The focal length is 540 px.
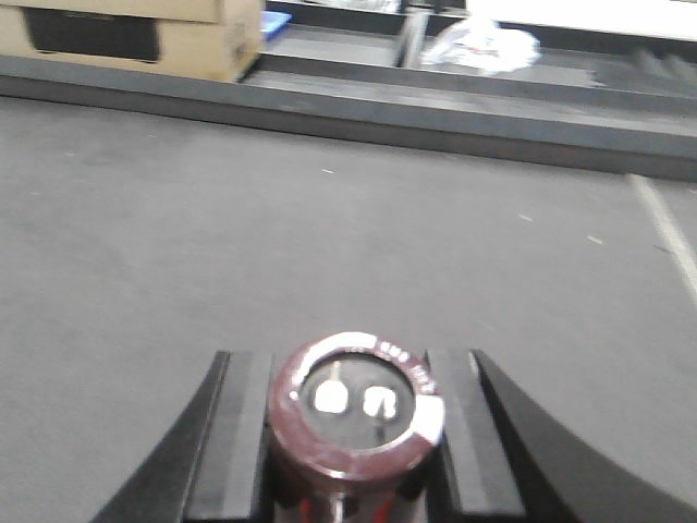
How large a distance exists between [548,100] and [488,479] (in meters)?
1.14

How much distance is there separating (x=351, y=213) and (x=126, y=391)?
37.7cm

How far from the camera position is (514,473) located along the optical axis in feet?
0.26

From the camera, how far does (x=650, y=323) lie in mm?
613

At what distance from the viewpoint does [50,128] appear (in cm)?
90.0

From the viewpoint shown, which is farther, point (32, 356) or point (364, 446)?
point (32, 356)

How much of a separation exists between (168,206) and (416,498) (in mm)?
702

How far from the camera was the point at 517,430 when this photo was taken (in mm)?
83

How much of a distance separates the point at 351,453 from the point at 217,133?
89.5cm

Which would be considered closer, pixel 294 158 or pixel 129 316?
pixel 129 316

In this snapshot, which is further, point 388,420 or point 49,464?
point 49,464

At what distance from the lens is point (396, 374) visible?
0.319 feet

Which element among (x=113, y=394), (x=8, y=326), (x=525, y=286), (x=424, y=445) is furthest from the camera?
(x=525, y=286)

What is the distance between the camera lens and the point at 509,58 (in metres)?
1.49

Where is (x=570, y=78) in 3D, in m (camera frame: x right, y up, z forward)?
(0.628, 0.468, 1.515)

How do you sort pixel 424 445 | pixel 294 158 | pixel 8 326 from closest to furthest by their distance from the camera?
pixel 424 445, pixel 8 326, pixel 294 158

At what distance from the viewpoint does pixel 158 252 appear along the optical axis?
65.7 cm

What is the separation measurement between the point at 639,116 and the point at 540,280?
2.053 feet

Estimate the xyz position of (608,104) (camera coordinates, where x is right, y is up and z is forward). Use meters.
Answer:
(0.528, 0.285, 1.088)

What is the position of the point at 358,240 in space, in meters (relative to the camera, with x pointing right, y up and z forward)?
(0.015, 0.006, 0.700)

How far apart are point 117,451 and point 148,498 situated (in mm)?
430

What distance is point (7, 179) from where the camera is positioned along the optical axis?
767 millimetres

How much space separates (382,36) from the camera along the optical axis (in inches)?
69.39
